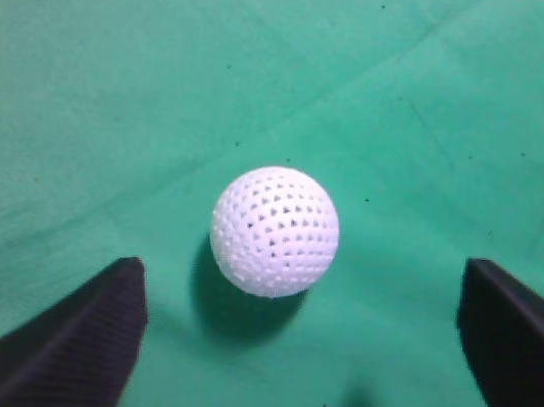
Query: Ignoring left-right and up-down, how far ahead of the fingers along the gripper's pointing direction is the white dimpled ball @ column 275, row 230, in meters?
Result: 0.021 meters
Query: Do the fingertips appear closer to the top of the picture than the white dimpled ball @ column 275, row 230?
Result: no
